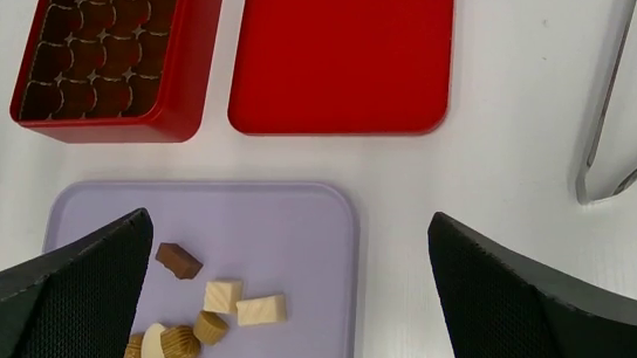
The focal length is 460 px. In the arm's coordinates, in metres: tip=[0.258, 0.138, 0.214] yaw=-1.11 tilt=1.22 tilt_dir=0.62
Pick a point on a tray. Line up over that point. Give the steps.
Tray: at (307, 276)
Where the gripper would land: (402, 276)
Offset right in the picture ≈ -0.071 m
Offset up in the picture ≈ 0.001 m
Picture right, in the arm's axes = (cos(yaw), sin(yaw)) = (cos(-1.11), sin(-1.11)) = (0.445, -0.896)
Picture up, in the arm's axes = (-sin(yaw), cos(yaw)) = (0.896, 0.445)
Move = offset right × picture right + offset up × picture up = -0.071 × (0.445, -0.896) + 0.001 × (0.896, 0.445) = (-0.031, 0.064) m
New position = tip + move = (0.258, 0.138) + (-0.031, 0.064) = (0.227, 0.202) m
Distance to move = √((-0.031)² + 0.064²) = 0.071 m
Already lined up (within 0.02 m)? 0.071 ≥ 0.02, so no
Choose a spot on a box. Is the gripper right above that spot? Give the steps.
Box: at (114, 130)
Where the gripper would land: (402, 276)
Offset right in the picture ≈ -0.241 m
Offset up in the picture ≈ 0.129 m
Picture right, in the arm's axes = (cos(yaw), sin(yaw)) = (cos(-1.11), sin(-1.11)) = (0.445, -0.896)
Picture up, in the arm's axes = (-sin(yaw), cos(yaw)) = (0.896, 0.445)
Move = offset right × picture right + offset up × picture up = -0.241 × (0.445, -0.896) + 0.129 × (0.896, 0.445) = (0.008, 0.273) m
New position = tip + move = (0.258, 0.138) + (0.008, 0.273) = (0.266, 0.411) m
Distance to move = √(0.008² + 0.273²) = 0.273 m
Lined up (within 0.02 m)? 0.273 ≥ 0.02, so no
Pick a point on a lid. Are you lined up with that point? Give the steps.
Lid: at (342, 31)
Where the gripper would land: (402, 276)
Offset right in the picture ≈ -0.037 m
Offset up in the picture ≈ 0.205 m
Picture right, in the arm's axes = (cos(yaw), sin(yaw)) = (cos(-1.11), sin(-1.11)) = (0.445, -0.896)
Picture up, in the arm's axes = (-sin(yaw), cos(yaw)) = (0.896, 0.445)
Move = offset right × picture right + offset up × picture up = -0.037 × (0.445, -0.896) + 0.205 × (0.896, 0.445) = (0.167, 0.124) m
New position = tip + move = (0.258, 0.138) + (0.167, 0.124) = (0.425, 0.262) m
Distance to move = √(0.167² + 0.124²) = 0.208 m
Lined up (within 0.02 m)? 0.208 ≥ 0.02, so no
